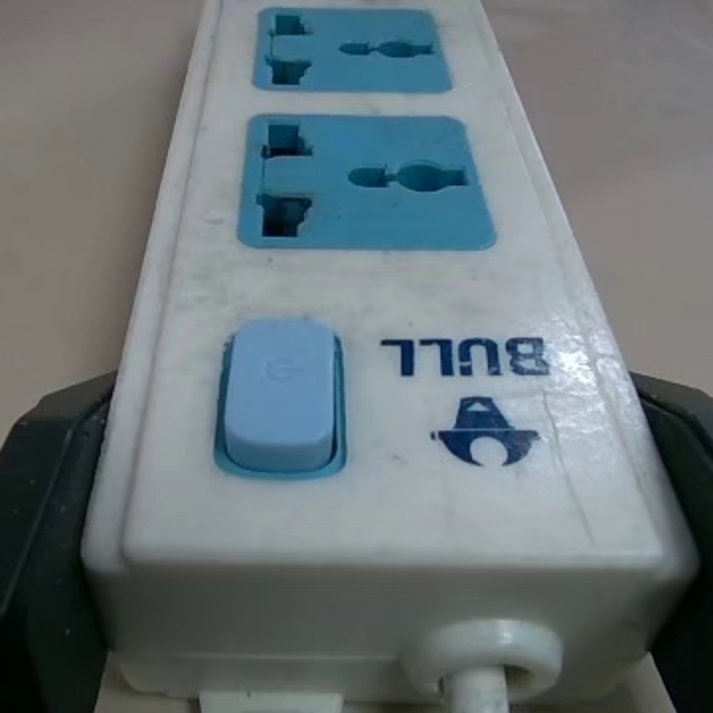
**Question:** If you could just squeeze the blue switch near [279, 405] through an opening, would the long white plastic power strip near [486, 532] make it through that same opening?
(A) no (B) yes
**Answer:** (A)

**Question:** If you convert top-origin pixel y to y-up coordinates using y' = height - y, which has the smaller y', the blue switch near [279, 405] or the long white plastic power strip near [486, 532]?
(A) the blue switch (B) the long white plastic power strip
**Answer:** (B)

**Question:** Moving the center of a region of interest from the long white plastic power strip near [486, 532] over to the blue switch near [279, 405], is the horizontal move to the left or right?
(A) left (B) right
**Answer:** (A)

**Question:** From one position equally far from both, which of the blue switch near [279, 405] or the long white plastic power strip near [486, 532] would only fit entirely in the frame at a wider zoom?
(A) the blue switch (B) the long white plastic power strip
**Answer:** (B)

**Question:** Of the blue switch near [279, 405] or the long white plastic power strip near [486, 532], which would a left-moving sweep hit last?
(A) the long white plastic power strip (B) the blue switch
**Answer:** (B)

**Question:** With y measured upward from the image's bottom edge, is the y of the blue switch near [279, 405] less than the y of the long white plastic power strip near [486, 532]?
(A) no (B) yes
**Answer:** (A)

